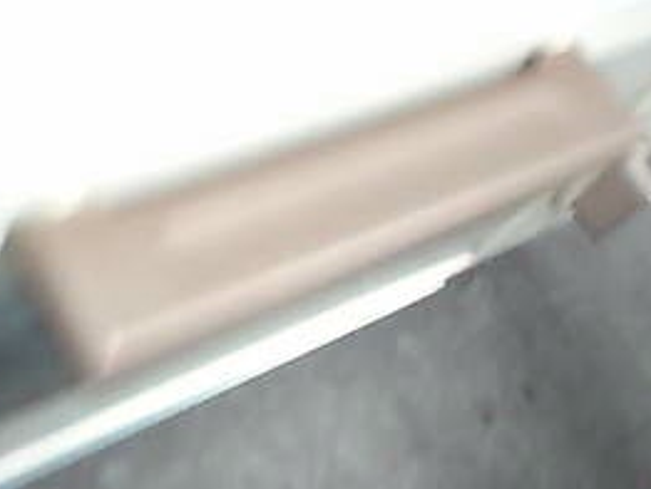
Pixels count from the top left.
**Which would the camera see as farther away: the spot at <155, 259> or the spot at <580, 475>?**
It would be the spot at <580, 475>.

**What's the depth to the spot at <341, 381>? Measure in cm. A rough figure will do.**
The spot at <341, 381> sits about 42 centimetres away.

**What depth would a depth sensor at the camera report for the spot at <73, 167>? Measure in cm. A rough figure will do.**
17 centimetres or so.

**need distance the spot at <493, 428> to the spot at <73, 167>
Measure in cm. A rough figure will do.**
Estimated: 29 centimetres.

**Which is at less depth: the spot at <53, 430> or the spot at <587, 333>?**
Pretty sure it's the spot at <53, 430>.

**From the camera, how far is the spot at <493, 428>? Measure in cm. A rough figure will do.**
Roughly 43 centimetres from the viewpoint.

